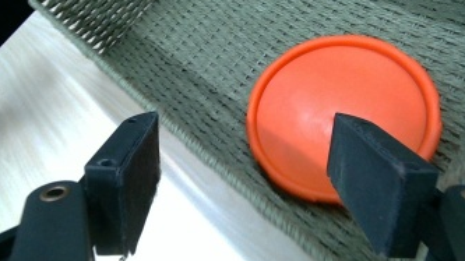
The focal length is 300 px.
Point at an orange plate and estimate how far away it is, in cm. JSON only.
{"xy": [347, 74], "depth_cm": 26.4}
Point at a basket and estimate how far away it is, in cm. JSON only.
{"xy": [183, 23], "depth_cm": 38.3}
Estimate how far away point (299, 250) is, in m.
0.241
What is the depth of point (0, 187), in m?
0.392
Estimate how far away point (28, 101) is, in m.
0.443
